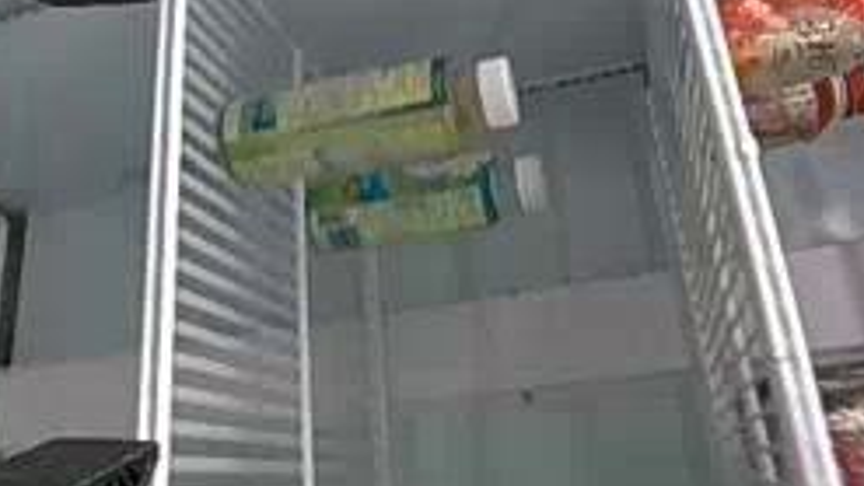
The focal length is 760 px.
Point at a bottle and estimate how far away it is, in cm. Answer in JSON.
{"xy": [362, 120], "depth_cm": 44.4}
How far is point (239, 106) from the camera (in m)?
0.467
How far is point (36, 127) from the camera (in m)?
0.717
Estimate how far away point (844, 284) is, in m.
0.611
